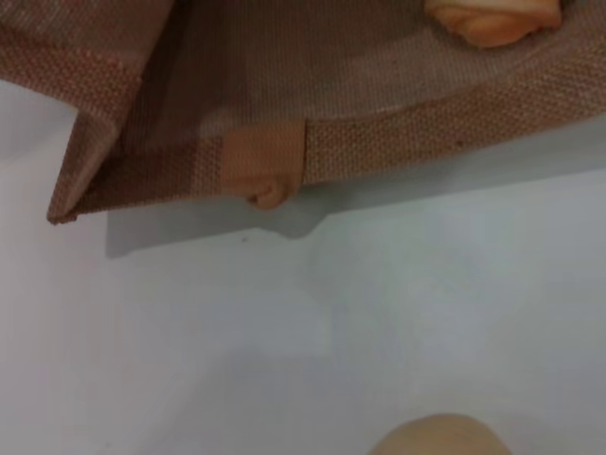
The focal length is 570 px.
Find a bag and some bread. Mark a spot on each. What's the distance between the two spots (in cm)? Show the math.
Bag: at (253, 100), depth ~ 26.8 cm
Bread: at (487, 23), depth ~ 22.8 cm
Offset in the image plane ~ 9.9 cm
Depth offset = 26.8 - 22.8 = 4.0 cm
Distance = sqrt(offset in the image plane**2 + depth offset**2) = sqrt(9.9**2 + 4.0**2) = 10.7 cm
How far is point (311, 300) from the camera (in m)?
0.249
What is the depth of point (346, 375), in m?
0.235
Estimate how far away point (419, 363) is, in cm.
22.8
